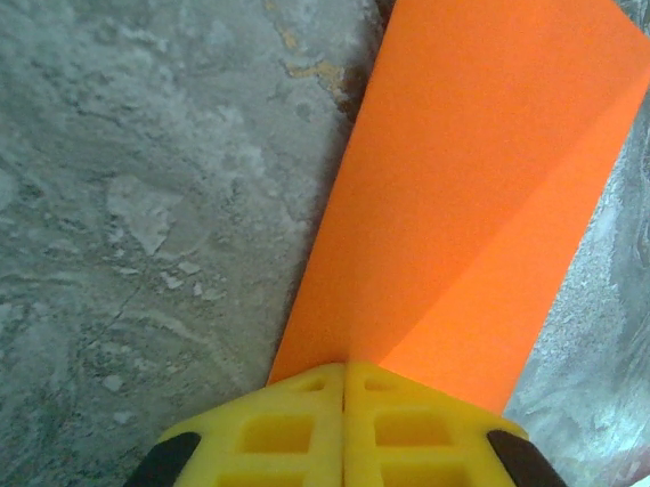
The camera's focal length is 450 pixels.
Question: How far is it from the fingertips to the orange sheet at pixel (512, 75), in cm? No need to be exact. Tell me briefly.
Answer: I estimate 7 cm.

